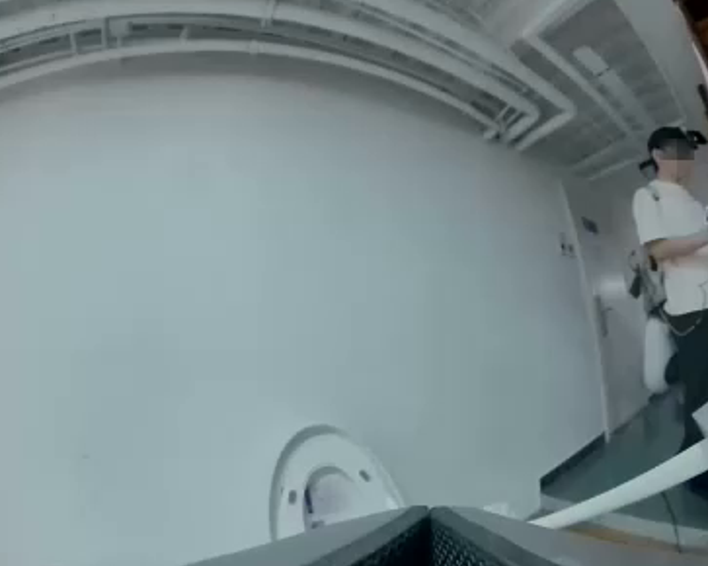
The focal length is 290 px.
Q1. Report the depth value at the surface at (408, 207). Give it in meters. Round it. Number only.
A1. 1.43

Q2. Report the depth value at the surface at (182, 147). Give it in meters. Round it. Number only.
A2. 1.18

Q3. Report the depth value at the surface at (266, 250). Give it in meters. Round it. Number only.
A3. 1.12

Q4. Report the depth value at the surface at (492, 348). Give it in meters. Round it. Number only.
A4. 1.32

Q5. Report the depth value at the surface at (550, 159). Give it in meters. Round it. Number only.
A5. 2.29

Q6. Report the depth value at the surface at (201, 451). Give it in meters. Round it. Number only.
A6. 0.81

